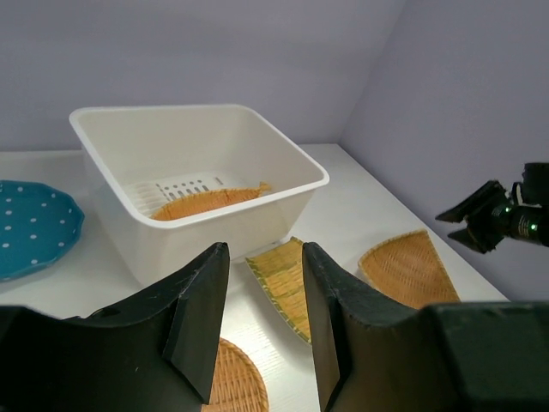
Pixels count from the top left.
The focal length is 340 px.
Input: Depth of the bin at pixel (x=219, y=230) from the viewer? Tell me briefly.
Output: Looks like 45.8 centimeters.
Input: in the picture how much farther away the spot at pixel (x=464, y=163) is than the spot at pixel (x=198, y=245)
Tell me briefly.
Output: Something like 36.5 centimeters.
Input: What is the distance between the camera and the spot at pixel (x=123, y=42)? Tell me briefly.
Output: It's 60.2 centimeters away.
